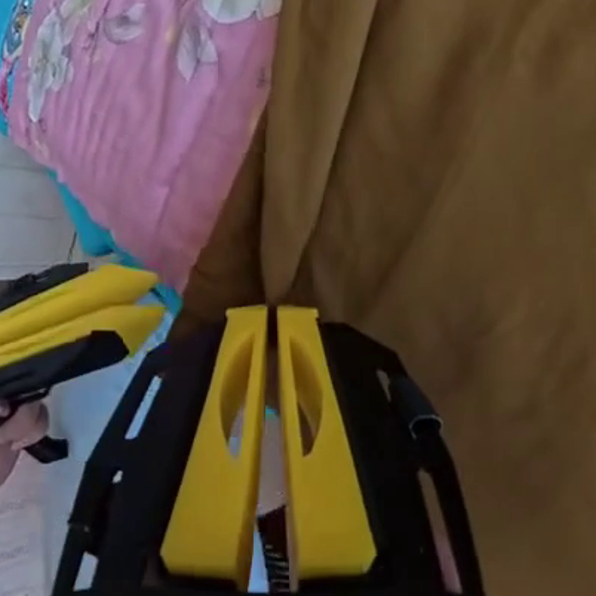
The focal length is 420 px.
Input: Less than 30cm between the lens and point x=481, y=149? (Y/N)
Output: Y
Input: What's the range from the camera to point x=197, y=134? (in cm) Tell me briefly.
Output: About 23.4cm.
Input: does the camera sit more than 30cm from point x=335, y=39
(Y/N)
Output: N
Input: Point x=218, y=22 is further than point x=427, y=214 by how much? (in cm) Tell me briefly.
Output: 5.6cm farther.
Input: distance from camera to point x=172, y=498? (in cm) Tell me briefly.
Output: Roughly 6.6cm from the viewpoint.
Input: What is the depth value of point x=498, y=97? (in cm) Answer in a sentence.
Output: Point x=498, y=97 sits about 14.1cm away.
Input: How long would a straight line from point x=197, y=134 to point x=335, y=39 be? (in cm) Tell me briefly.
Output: Around 10.6cm.
